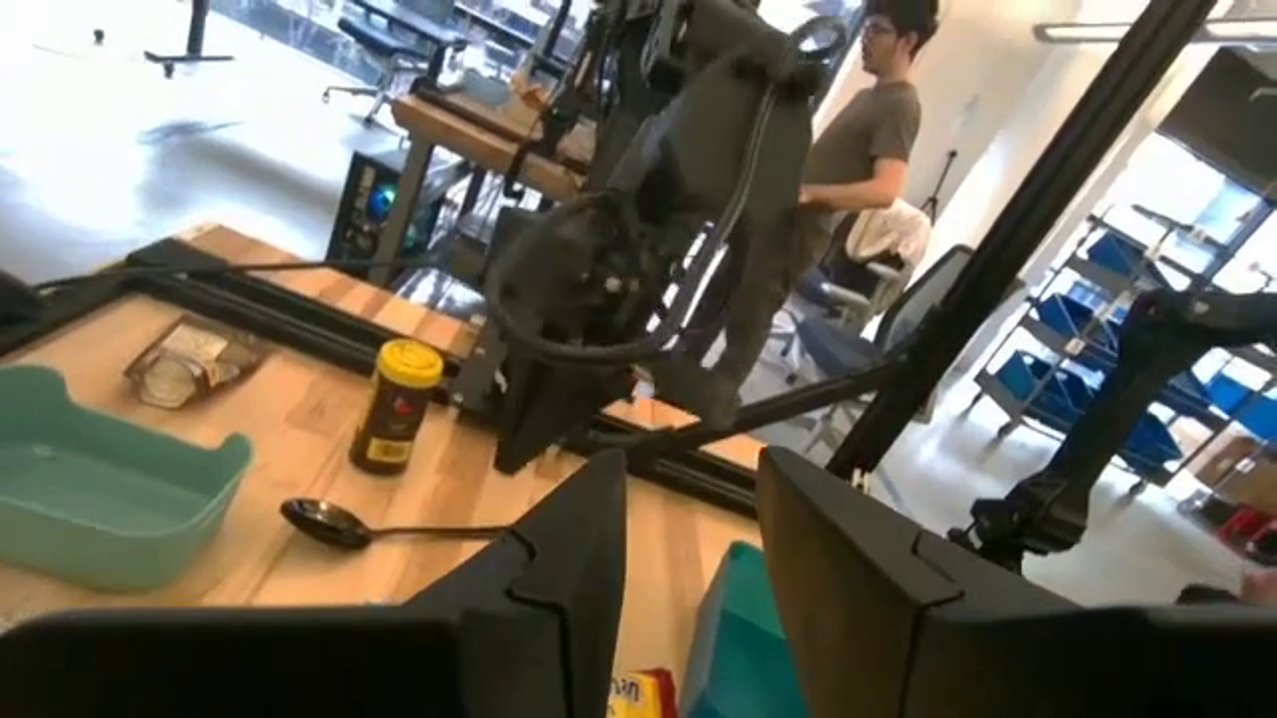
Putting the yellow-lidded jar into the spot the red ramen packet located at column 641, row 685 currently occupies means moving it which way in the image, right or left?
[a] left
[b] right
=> [b]
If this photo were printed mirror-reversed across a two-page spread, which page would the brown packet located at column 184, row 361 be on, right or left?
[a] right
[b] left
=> [a]
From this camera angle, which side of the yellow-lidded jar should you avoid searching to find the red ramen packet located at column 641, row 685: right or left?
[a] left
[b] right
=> [a]
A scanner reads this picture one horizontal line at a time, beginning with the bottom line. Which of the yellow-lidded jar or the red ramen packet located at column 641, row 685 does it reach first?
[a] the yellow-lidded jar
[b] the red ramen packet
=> [b]
